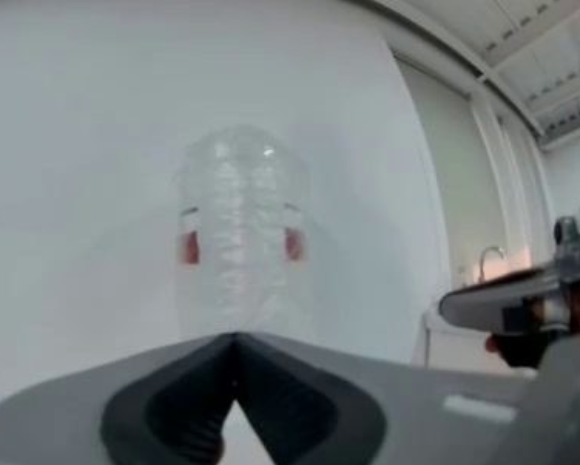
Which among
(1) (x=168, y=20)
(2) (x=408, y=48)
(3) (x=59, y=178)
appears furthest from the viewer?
(2) (x=408, y=48)

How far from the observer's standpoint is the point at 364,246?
896mm

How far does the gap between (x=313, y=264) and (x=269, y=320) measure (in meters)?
0.413

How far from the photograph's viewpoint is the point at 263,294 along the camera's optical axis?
0.387 meters

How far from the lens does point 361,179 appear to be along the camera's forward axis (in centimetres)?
94.5

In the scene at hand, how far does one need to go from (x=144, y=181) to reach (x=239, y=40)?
30.17 inches

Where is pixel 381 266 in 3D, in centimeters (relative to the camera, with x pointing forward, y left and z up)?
(92.0, -35.7, -13.1)

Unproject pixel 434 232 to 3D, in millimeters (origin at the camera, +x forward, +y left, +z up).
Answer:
(1106, -699, -6)

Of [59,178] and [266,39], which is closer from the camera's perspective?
[59,178]

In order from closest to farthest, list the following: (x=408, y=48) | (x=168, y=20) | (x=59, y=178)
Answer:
(x=59, y=178) < (x=168, y=20) < (x=408, y=48)

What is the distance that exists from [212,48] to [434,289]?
55.82 inches

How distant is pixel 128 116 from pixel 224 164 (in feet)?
1.679

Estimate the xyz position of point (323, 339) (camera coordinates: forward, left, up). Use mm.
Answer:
(765, -120, -352)

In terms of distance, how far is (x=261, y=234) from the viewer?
393mm

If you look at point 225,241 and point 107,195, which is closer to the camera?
point 225,241

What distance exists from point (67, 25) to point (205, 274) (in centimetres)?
125.1

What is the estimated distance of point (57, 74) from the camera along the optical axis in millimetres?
467

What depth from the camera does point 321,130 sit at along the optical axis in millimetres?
902

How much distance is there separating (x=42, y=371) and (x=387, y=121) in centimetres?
168.1

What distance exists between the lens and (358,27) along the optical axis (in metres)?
1.235

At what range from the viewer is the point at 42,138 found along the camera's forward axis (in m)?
0.438

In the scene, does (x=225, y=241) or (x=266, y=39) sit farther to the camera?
(x=266, y=39)

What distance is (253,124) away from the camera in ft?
2.547
